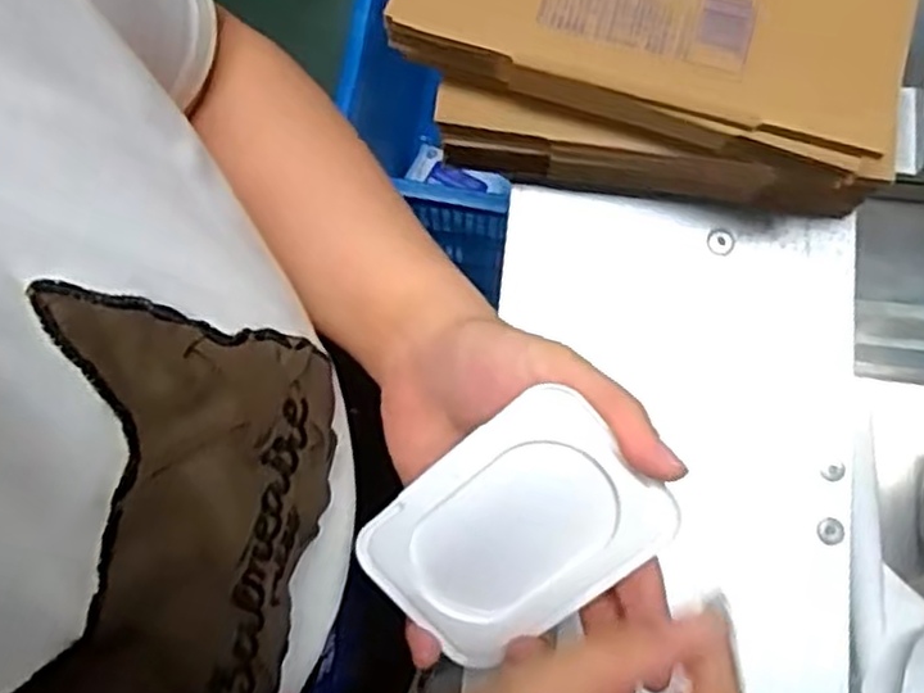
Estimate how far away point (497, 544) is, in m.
0.324
